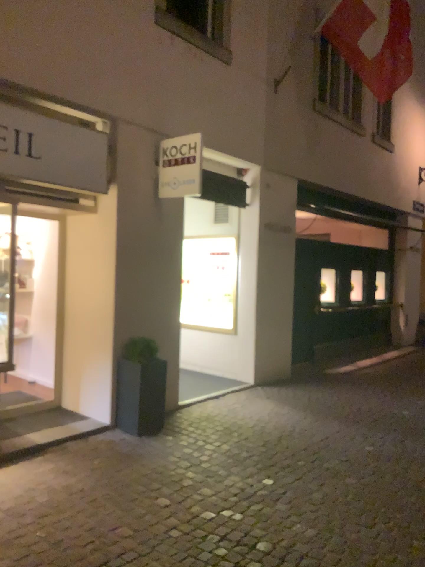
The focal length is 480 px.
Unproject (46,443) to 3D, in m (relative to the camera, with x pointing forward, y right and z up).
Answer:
(4.18, -1.45, -1.45)

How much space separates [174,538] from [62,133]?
11.1ft

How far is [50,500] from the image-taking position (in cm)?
334

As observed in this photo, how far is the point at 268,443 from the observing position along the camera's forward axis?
450cm

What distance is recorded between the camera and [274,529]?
3.01 meters

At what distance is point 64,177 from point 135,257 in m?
1.06

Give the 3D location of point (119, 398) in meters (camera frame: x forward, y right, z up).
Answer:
(4.78, -0.92, -1.22)

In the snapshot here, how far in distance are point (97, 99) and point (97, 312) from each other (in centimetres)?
209

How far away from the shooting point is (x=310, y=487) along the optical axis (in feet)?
11.9

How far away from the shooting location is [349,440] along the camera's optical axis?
4.58 metres

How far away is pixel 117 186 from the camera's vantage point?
4797mm

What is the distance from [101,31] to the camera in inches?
178

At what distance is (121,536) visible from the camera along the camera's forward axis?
9.60ft

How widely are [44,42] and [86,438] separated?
3.53 metres

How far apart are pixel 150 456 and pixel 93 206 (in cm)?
247

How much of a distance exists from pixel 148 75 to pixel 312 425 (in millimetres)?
3998

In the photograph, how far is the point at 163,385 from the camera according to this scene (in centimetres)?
497

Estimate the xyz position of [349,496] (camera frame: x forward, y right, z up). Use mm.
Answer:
(3467, 1003, -1588)
